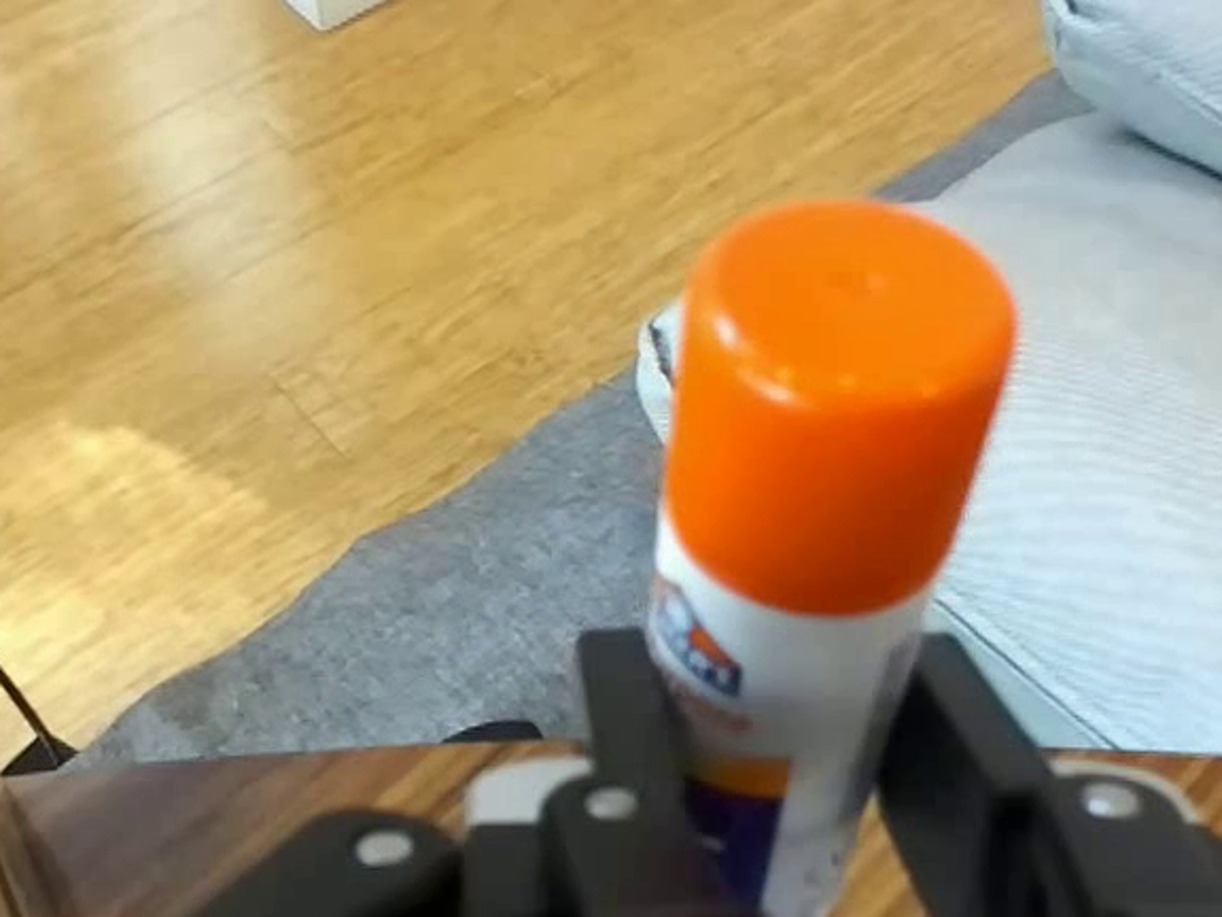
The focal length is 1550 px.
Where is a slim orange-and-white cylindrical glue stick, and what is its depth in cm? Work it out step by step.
Location: (813, 548)
Edge pixels: (658, 519), (926, 607)
Apparent span = √((926 − 658)² + (607 − 519)²) = 282 px
True span ≈ 2.6 cm
Distance from the camera = focal length × true span / apparent span = 1550 × 2.6 / 282 = 14.3 cm
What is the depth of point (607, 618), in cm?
81.9
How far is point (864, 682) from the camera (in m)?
0.148
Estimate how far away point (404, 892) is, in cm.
11.4
